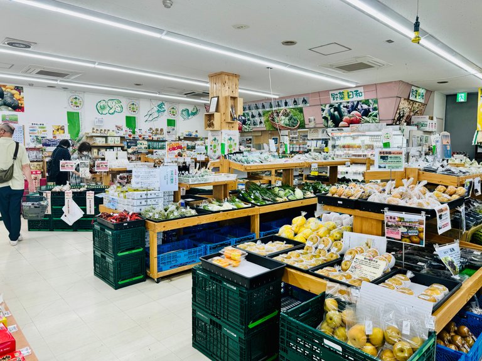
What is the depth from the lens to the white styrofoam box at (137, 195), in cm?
435.2
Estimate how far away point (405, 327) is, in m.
1.74
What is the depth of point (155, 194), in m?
4.51
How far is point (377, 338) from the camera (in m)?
1.75
